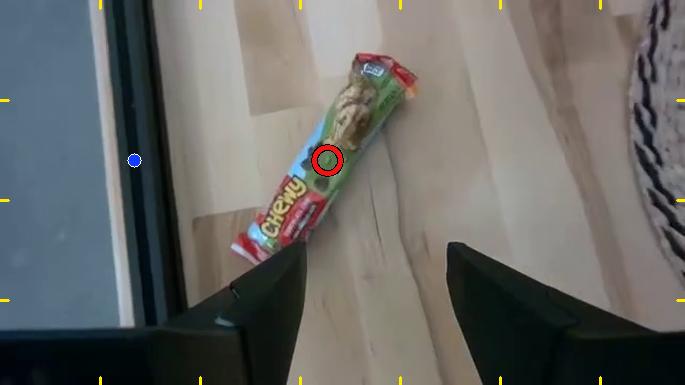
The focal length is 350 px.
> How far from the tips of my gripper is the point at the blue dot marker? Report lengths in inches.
6.4 in
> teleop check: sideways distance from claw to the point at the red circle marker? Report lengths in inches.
left 0.8 in
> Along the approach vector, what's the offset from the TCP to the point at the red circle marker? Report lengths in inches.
2.9 in
